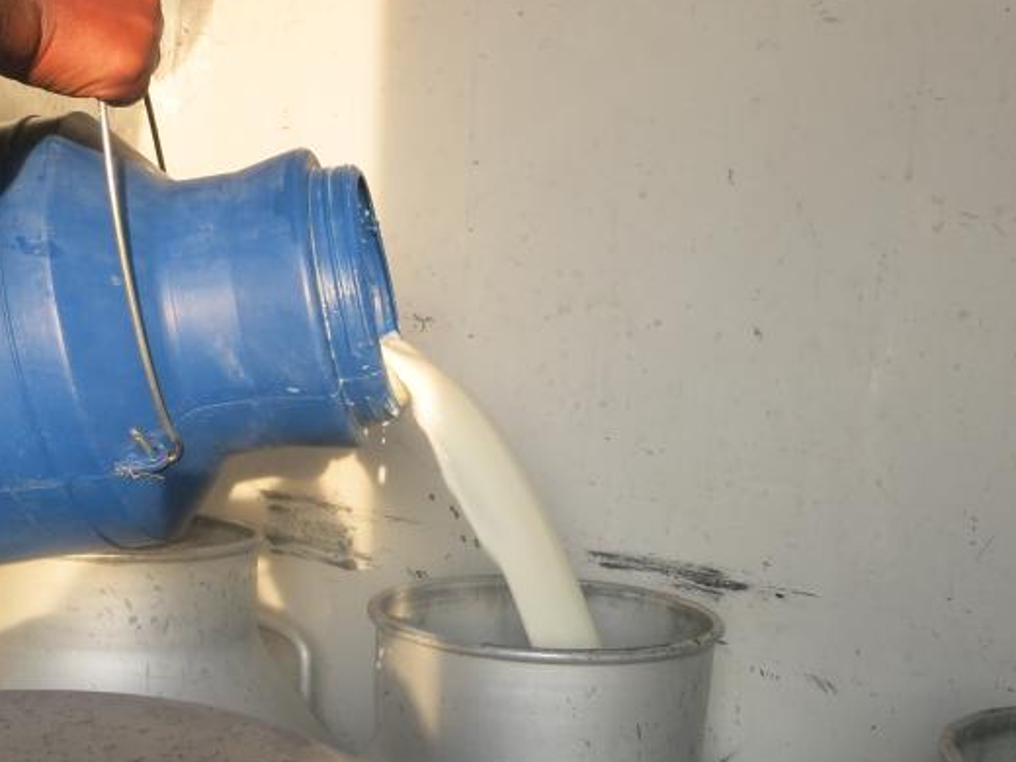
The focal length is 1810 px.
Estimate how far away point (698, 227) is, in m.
1.088
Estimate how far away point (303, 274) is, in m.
0.828
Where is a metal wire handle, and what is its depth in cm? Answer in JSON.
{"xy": [169, 434], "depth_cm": 83.0}
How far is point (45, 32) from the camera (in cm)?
81.9
